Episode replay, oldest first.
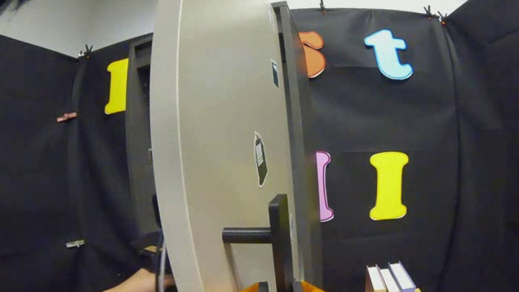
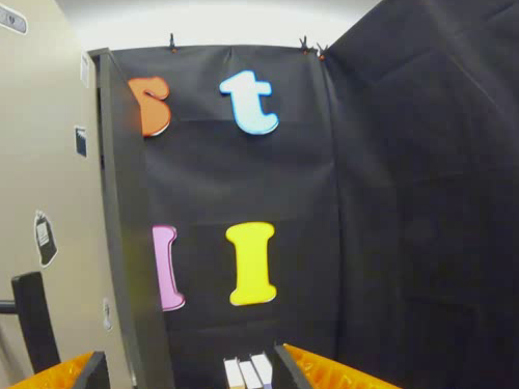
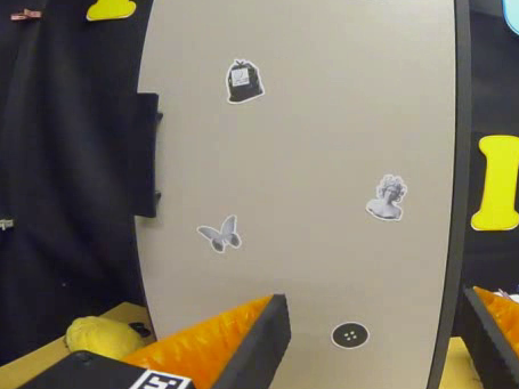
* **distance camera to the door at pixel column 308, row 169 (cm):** 34.0
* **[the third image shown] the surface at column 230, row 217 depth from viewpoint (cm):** 37.1
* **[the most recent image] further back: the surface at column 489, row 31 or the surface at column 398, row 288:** surface at column 489, row 31
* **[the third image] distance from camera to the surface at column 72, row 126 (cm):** 90.5
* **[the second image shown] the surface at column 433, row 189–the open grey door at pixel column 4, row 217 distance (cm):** 80.7
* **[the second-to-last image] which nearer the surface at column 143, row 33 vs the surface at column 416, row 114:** surface at column 416, row 114
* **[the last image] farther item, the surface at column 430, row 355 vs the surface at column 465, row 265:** surface at column 465, row 265
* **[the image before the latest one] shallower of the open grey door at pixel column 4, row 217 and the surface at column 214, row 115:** open grey door at pixel column 4, row 217
